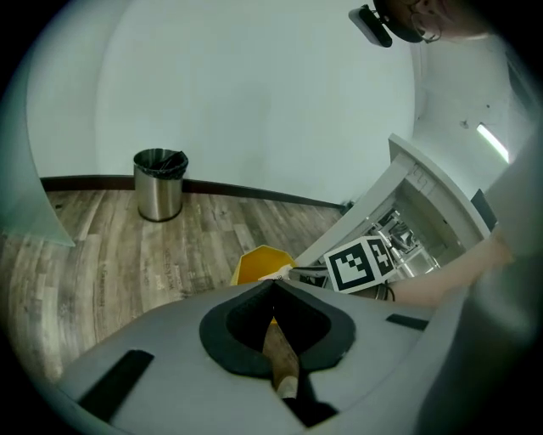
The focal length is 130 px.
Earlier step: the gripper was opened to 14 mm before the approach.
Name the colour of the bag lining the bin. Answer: Black
Range to the spot at column 191, row 170? Answer in cm. Answer: Roughly 69.1 centimeters.
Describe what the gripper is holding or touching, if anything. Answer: A brown, stick-like object appears between the gripper's dark jaws.
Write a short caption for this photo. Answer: Wrist view of a room with wooden flooring
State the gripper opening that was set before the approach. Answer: The gripper was opened to 14 mm before the approach.
Distance from camera to the steel bin at column 159, row 183: does it exceed 30 centimeters? Return a boolean. Answer: true
